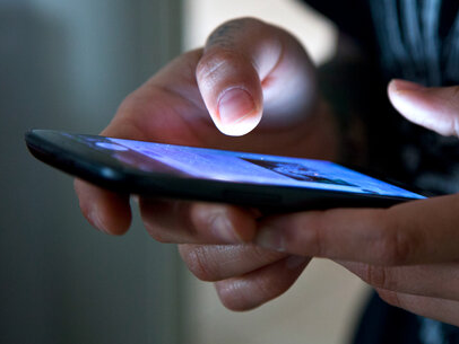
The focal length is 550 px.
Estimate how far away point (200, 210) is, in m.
0.136
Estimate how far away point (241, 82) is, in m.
0.193
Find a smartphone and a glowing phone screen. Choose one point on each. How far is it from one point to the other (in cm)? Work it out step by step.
Smartphone: at (213, 174), depth ≈ 14.2 cm
Glowing phone screen: at (247, 166), depth ≈ 17.9 cm
Gap across the image ≈ 0.6 cm
Depth gap = 17.9 − 14.2 = 3.7 cm
Total distance = √(gap across the image² + depth gap²) = √(0.6² + 3.7²) = 3.7 cm
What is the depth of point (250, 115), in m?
0.195
